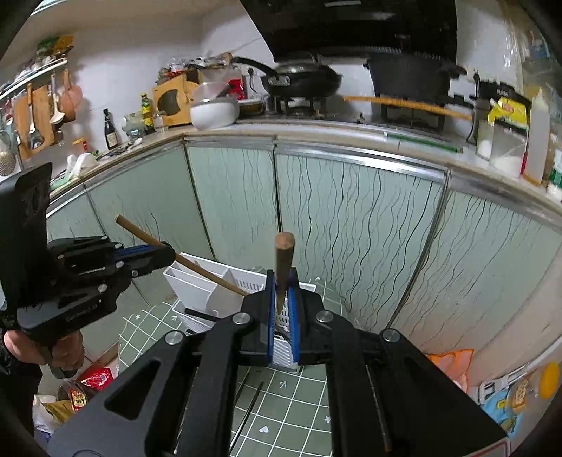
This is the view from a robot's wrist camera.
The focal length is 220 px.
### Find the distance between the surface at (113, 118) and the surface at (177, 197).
71.1 centimetres

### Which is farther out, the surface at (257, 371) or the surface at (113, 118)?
the surface at (113, 118)

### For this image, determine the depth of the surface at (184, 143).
79.1 centimetres

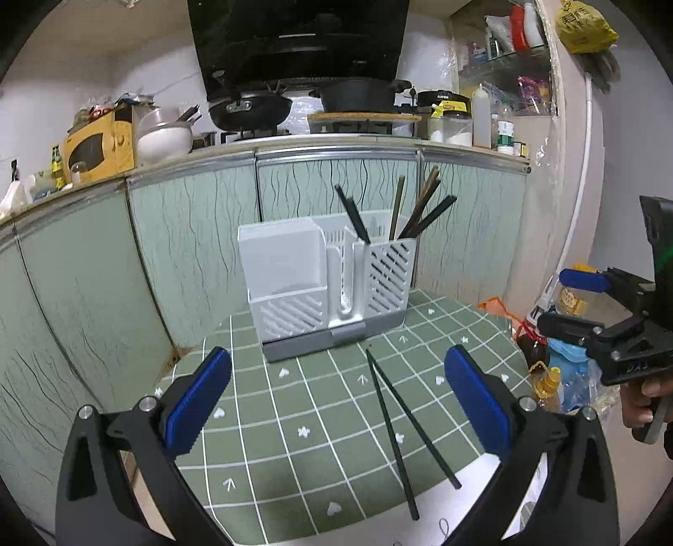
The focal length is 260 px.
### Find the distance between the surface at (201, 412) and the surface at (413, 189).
73.3 centimetres

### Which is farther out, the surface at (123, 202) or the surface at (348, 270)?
the surface at (123, 202)

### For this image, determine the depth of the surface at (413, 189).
68.7 centimetres

